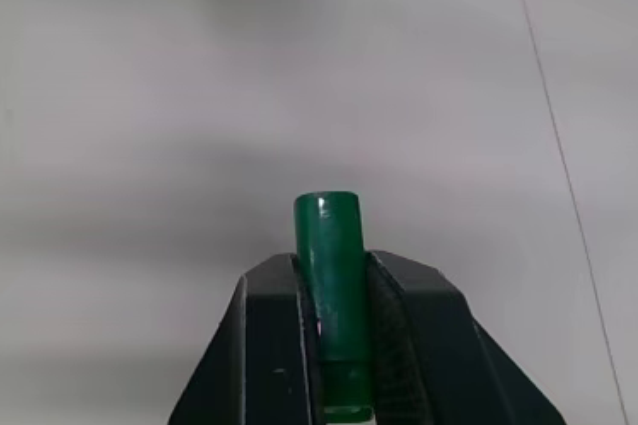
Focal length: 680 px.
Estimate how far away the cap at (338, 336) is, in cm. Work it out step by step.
Physical size: about 3.4 cm
Edges: (327, 191), (346, 423)
Size in pixels = sqrt((346 - 327)^2 + (423 - 191)^2) = 233 px
Depth = focal length * physical size / size in pixels = 680 * 3.4 / 233 = 9.9 cm
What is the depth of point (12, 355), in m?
0.157
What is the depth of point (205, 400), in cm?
7.0
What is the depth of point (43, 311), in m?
0.164
